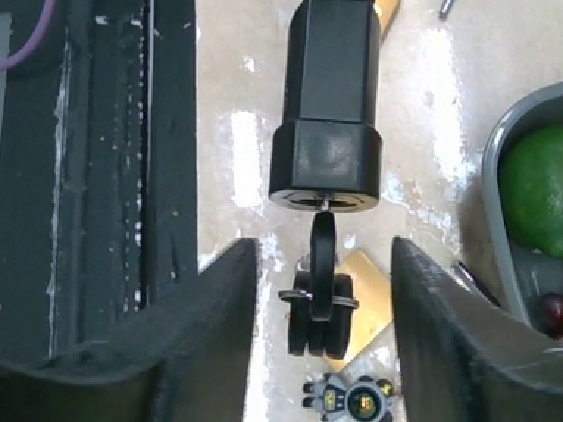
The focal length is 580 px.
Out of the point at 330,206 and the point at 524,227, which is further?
the point at 524,227

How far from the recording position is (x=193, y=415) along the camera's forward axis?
7.8 cm

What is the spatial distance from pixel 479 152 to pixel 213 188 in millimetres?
192

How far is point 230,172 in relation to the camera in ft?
1.392

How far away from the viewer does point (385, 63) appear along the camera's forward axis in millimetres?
420

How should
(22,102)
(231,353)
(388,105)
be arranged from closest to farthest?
(231,353), (388,105), (22,102)

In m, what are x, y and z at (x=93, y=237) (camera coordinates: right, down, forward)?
(-0.134, 0.018, 0.427)

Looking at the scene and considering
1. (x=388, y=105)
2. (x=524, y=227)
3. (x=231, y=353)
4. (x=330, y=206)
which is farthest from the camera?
(x=388, y=105)

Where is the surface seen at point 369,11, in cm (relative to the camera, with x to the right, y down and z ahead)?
(2.1, -4.8, 13.6)

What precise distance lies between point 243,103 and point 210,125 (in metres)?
0.029

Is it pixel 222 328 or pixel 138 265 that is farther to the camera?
pixel 138 265

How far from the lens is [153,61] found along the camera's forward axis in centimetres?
45.4

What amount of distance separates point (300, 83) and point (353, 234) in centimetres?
27.4

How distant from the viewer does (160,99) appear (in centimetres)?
44.7

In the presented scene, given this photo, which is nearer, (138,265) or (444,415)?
(444,415)

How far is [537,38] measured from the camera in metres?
0.404

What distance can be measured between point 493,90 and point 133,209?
0.899 feet

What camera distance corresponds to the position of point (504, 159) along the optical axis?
1.143 ft

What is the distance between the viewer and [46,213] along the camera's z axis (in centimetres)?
43.3

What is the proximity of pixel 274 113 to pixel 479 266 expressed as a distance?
182mm

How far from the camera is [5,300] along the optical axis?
0.425 metres

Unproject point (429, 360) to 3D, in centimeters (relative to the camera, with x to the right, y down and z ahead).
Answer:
(2.3, 2.3, 8.8)

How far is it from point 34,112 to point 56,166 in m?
0.049
